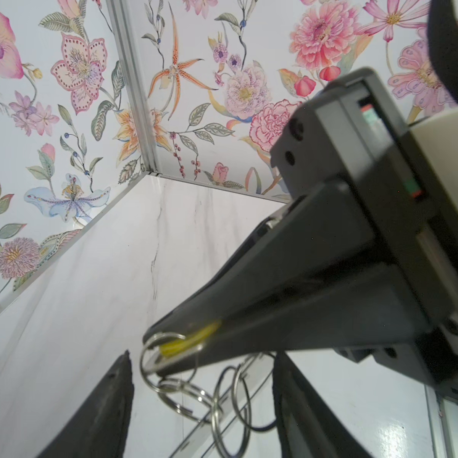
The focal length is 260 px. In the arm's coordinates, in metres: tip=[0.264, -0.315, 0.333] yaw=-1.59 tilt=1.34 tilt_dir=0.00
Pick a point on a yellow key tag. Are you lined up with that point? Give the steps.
Yellow key tag: at (172, 349)
Spot straight below the gripper: (201, 371)
Gap right in the image ≈ -0.008 m
Gap up in the image ≈ -0.001 m
Image right, in the arm's axes = (cos(yaw), sin(yaw)) = (cos(-1.59), sin(-1.59)) = (-0.019, -1.000)
Image up, in the arm's axes = (-sin(yaw), cos(yaw)) = (1.000, -0.019)
Move = gap right · image right + gap up · image up = -0.008 · (-0.019, -1.000) + (-0.001) · (1.000, -0.019) = (-0.001, 0.008) m
Goal = tip + move = (0.264, -0.315) + (-0.001, 0.008) = (0.263, -0.307) m
Length of the move = √((-0.001)² + 0.008²) = 0.008 m
Lined up (within 0.02 m)? 0.008 < 0.02, so yes
